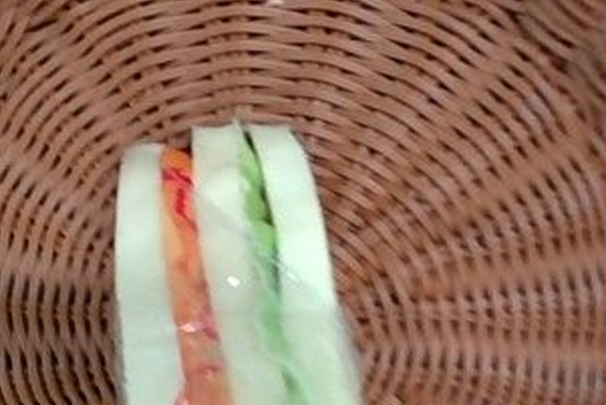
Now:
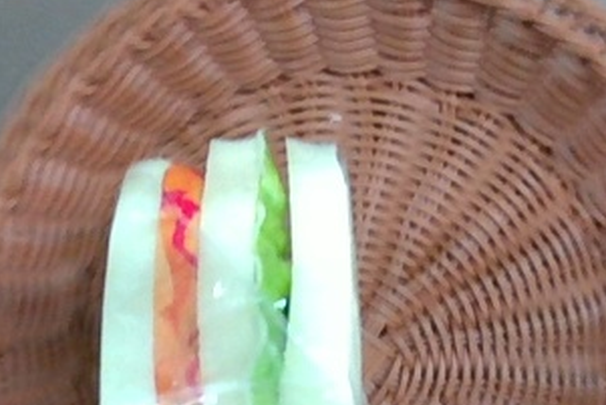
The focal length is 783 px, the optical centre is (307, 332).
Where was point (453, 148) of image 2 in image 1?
[433, 51]
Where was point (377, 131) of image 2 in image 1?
[330, 22]
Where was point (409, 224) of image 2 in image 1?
[367, 151]
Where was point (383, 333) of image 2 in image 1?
hidden
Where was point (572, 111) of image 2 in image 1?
out of view
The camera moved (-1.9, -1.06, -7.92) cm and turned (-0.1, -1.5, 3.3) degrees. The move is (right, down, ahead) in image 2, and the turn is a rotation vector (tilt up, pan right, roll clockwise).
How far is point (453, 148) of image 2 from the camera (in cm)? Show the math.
Match in image 1: (433, 51)
Lens distortion: small
With the camera's turn undone = (433, 51) rotated by (0.1, 1.5, -3.3) degrees = (438, 41)
Shift in y = 41 - 148 = -107 px
Pixels from centre = 41 - 332 = -291 px
Depth = (focal length * move down - pixels from centre * move ahead) / shift = (783 * (-1.06) - (-291) * (-7.92)) / (-107) = (-829.98 - 2304.72) / (-107) = -3134.7 / (-107) = 29.3 cm
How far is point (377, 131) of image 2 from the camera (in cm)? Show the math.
Match in image 1: (330, 22)
Lens distortion: small
With the camera's turn undone = (330, 22) rotated by (0.1, 1.5, -3.3) degrees = (333, 19)
Shift in y = 19 - 131 = -112 px
Pixels from centre = 19 - 332 = -313 px
Depth = (focal length * move down - pixels from centre * move ahead) / shift = (783 * (-1.06) - (-313) * (-7.92)) / (-112) = (-829.98 - 2478.96) / (-112) = -3308.94 / (-112) = 29.5 cm
